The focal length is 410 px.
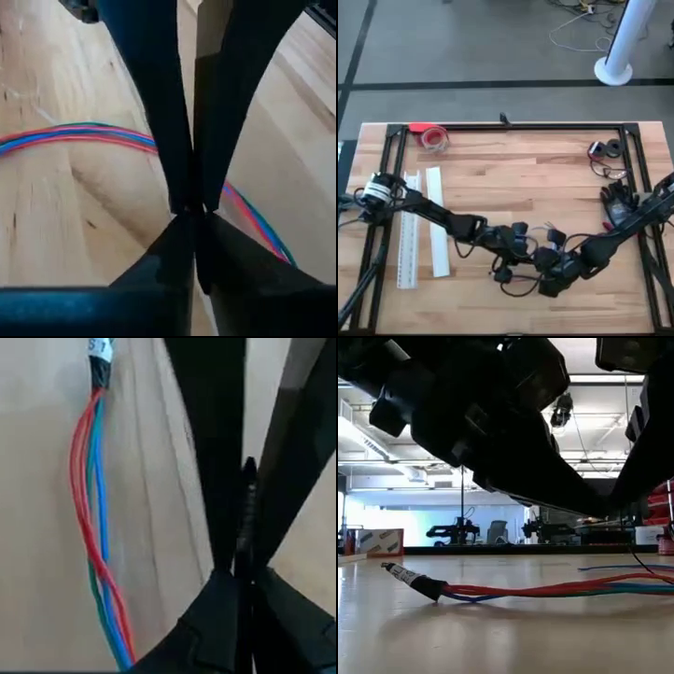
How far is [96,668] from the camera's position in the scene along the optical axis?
0.150m

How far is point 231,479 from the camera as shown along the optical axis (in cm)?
9.2

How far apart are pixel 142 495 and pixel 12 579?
0.195ft

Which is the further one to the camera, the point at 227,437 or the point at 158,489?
the point at 158,489

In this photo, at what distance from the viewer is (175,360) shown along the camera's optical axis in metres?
0.082

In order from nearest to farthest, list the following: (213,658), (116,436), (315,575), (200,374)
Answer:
1. (213,658)
2. (200,374)
3. (315,575)
4. (116,436)

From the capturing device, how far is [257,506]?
0.096 meters

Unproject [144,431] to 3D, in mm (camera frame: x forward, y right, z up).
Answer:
(181, -10, 32)

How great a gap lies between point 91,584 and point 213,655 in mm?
106

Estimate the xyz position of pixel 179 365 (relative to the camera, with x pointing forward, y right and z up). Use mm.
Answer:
(82, 3, 28)

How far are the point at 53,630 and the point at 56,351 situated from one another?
0.128 m

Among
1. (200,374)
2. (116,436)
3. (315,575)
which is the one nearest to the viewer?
(200,374)

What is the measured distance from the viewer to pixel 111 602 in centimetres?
15.8

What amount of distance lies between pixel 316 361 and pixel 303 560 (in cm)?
9.6

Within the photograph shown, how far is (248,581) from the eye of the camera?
0.094m

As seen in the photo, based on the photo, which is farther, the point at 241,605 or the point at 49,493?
the point at 49,493

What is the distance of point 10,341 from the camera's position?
0.205m

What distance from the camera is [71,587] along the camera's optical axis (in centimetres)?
16.1

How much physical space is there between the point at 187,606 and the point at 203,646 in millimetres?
92

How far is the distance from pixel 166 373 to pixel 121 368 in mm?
21

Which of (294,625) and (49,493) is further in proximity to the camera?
(49,493)

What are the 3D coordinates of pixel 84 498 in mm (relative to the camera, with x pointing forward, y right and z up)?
(174, -33, 3)

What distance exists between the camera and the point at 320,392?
8.2cm
